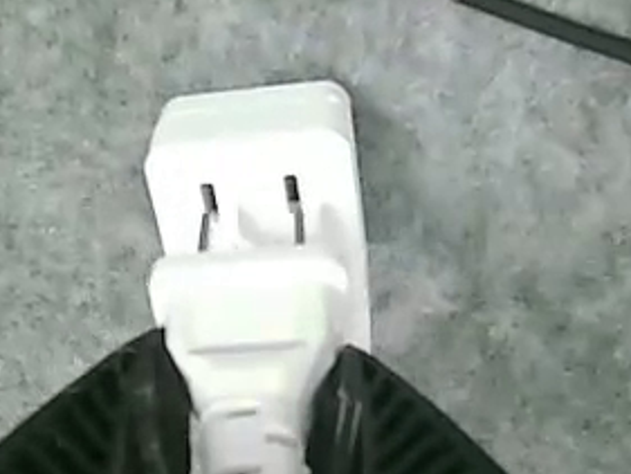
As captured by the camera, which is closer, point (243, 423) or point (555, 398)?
point (243, 423)

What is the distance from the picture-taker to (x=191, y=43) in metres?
0.153

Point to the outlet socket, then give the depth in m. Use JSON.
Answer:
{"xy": [252, 144], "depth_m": 0.132}

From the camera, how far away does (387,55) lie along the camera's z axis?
153 mm

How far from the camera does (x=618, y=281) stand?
170 millimetres

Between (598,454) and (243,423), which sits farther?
(598,454)

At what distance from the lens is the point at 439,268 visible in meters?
0.170

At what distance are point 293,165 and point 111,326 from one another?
6.0 cm

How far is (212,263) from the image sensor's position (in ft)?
0.412

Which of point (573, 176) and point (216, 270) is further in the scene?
point (573, 176)

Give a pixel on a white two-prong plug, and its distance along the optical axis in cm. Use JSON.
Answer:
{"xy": [250, 322], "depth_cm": 12.3}

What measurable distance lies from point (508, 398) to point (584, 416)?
0.014 meters

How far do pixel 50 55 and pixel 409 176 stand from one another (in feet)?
0.194

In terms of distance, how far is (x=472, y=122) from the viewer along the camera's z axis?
0.517ft

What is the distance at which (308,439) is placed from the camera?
12.2cm

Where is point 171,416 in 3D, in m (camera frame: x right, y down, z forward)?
(-0.017, 0.021, 0.119)

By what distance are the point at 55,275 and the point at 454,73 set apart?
0.246 feet

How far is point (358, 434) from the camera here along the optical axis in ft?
0.379

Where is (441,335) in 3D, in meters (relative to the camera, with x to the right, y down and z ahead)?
(0.022, 0.017, 0.176)
